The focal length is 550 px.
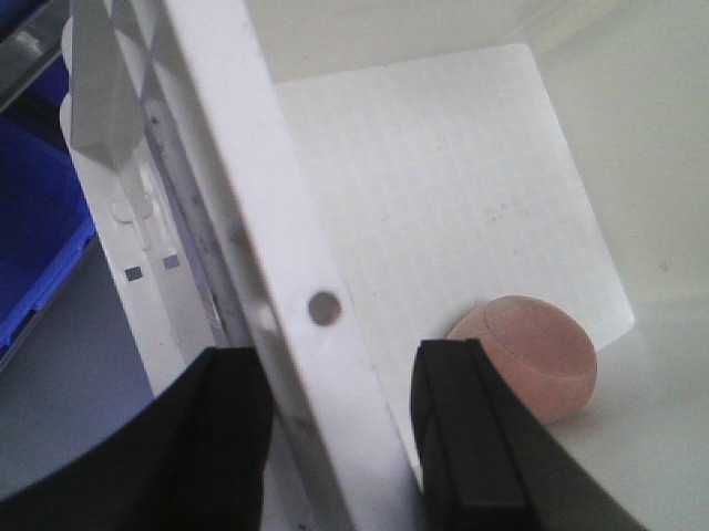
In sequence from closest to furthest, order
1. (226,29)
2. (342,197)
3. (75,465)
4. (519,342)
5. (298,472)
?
1. (75,465)
2. (226,29)
3. (298,472)
4. (519,342)
5. (342,197)

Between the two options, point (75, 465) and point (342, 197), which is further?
point (342, 197)

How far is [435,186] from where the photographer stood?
386mm

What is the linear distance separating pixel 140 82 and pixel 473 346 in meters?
0.107

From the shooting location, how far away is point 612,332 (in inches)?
16.41

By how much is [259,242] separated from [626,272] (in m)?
0.412

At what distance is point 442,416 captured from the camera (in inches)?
3.30

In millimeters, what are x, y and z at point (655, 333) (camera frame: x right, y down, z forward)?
(228, 68, 398)

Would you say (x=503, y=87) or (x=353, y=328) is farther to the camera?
(x=503, y=87)

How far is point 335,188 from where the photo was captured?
0.355 m

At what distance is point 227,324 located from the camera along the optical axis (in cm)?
13.5

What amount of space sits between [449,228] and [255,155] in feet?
1.003

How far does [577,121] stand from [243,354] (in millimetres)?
407

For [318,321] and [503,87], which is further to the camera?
[503,87]

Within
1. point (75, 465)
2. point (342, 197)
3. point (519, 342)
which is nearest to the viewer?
point (75, 465)

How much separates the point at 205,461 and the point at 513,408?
48mm

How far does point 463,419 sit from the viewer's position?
3.26 inches

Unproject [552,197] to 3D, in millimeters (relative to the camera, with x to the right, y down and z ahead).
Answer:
(163, -34, 422)

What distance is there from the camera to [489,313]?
0.331 metres

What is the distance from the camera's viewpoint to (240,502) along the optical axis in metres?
0.073

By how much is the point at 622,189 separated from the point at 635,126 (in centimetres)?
5.0

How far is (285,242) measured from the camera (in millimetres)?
87

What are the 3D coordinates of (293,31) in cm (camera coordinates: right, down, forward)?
(-2.7, -11.6, 30.2)
